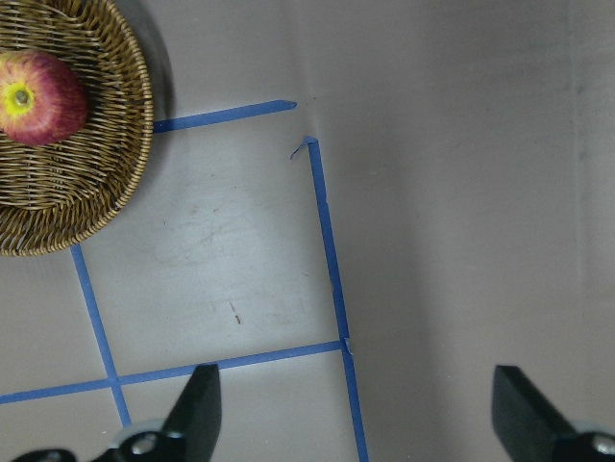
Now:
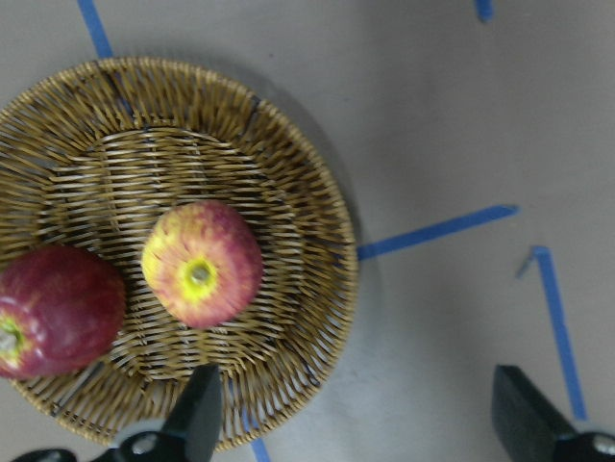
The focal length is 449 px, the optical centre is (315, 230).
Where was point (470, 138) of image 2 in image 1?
[260, 42]
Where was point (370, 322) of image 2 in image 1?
[178, 182]
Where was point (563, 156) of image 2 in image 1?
[329, 67]
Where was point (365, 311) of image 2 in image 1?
[175, 172]
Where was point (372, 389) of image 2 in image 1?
[177, 238]
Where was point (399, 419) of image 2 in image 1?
[197, 266]
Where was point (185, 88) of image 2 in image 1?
out of view
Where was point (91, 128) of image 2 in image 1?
out of view
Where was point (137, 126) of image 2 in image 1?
out of view
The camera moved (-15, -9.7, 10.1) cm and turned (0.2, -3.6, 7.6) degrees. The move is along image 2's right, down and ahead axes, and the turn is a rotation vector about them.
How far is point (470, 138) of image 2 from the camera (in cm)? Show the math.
Match in image 1: (260, 42)
Lens distortion: small
With the camera's turn undone = (260, 42) rotated by (-0.2, 3.6, -7.6) degrees = (264, 52)
Parallax in x = 264 - 470 = -206 px
Pixels from centre = 264 - 315 = -51 px
Depth = (focal length * move right - pixels from centre * move ahead) / parallax = (449 * (-15) - (-51) * 10.1) / (-206) = (-6735 - (-515.1)) / (-206) = -6219.9 / (-206) = 30.2 cm
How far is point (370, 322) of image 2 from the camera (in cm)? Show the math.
Match in image 1: (178, 182)
Lens distortion: small
With the camera's turn undone = (178, 182) rotated by (-0.2, 3.6, -7.6) degrees = (203, 201)
Parallax in x = 203 - 370 = -167 px
Pixels from centre = 203 - 315 = -112 px
Depth = (focal length * move right - pixels from centre * move ahead) / parallax = (449 * (-15) - (-112) * 10.1) / (-167) = (-6735 - (-1131.2)) / (-167) = -5603.8 / (-167) = 33.6 cm
